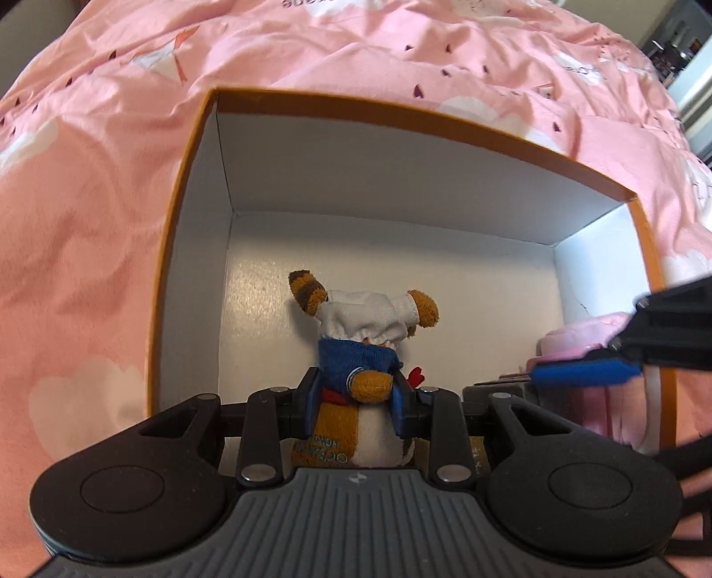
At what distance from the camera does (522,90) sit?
365 millimetres

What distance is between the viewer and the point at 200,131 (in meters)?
0.120

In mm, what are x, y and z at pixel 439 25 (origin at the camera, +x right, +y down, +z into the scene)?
(116, -388, 342)

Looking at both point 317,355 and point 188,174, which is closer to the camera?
point 188,174

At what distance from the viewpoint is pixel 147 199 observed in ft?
0.640

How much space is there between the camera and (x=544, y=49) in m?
0.471

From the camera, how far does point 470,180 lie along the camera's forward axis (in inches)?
7.95

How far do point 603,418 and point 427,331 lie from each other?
0.498 feet

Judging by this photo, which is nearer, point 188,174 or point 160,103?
point 188,174

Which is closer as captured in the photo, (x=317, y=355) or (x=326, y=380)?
(x=326, y=380)

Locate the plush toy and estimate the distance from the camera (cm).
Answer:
(362, 350), 14.5 cm

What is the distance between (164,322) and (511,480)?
112mm

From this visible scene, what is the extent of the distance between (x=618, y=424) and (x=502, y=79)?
0.444 metres

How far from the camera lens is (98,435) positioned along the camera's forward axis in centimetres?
14.2

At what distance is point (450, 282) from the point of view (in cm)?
25.6

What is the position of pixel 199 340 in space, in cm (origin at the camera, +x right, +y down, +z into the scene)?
(-7.9, 2.1, 15.2)

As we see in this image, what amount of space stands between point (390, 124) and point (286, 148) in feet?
0.193

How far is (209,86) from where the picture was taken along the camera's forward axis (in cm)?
24.0

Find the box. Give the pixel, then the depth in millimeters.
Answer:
(187,187), 117 millimeters
